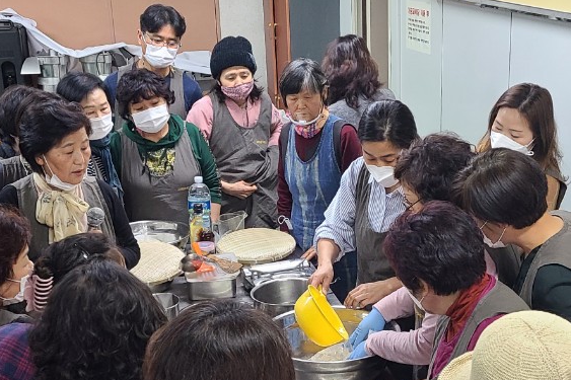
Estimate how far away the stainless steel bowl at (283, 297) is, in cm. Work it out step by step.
Edges: (253, 303), (308, 283)
Real span ≈ 18.7 cm
Span in pixels = √((308 − 253)² + (303 − 283)²) = 59 px
Focal length ≈ 970 px
Distance from the camera = focal length × real span ÷ span in pixels = 970 × 18.7 ÷ 59 = 307.4 cm
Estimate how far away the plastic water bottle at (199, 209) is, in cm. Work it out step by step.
Edges: (198, 175), (202, 251)
Real span ≈ 30.1 cm
Span in pixels = √((202 − 198)² + (251 − 175)²) = 76 px
Distance from the camera = focal length × real span ÷ span in pixels = 970 × 30.1 ÷ 76 = 384.2 cm
